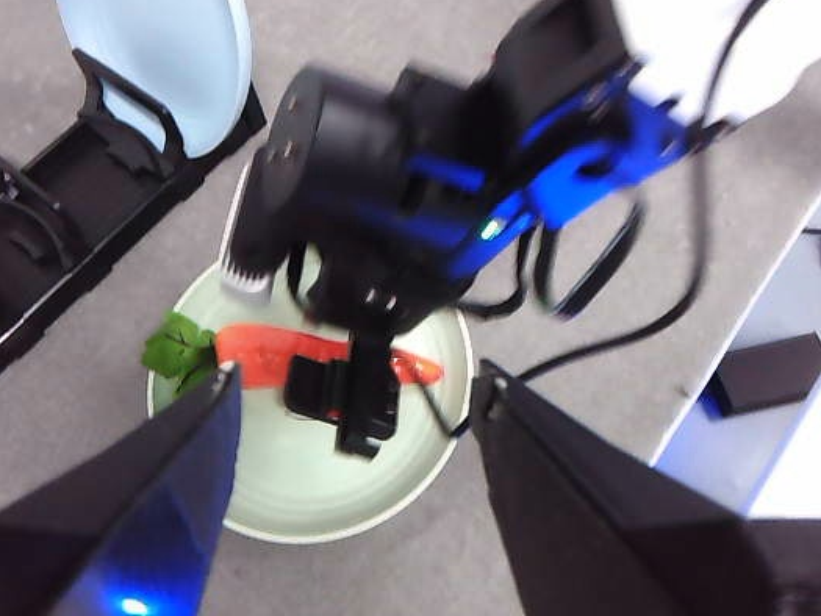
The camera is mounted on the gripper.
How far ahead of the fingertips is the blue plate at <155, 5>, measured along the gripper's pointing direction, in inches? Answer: 16.5 inches
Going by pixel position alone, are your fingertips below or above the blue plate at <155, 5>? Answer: below
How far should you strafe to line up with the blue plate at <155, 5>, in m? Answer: left 0.144 meters
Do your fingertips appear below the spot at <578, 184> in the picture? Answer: yes
